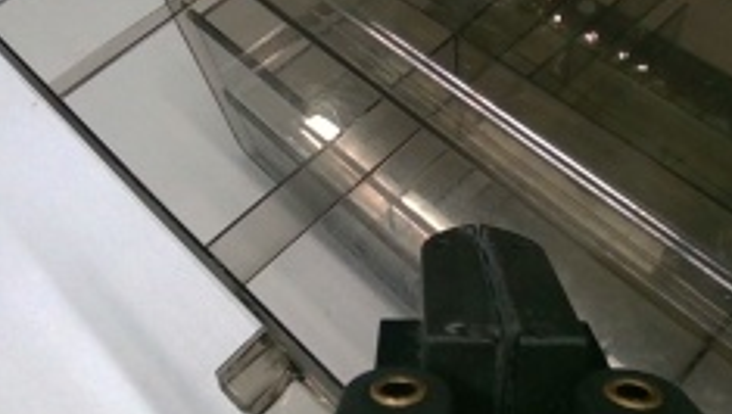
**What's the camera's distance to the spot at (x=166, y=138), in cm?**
about 25.2 cm

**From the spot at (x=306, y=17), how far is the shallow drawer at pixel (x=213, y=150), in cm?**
about 14.2 cm

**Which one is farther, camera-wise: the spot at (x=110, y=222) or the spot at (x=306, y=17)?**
the spot at (x=110, y=222)

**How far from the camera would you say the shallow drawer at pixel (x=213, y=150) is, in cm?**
about 24.6 cm

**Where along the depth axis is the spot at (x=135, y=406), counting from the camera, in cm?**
about 20.4 cm

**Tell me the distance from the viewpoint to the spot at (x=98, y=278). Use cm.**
about 22.9 cm

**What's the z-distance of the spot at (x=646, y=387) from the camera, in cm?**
about 6.7 cm

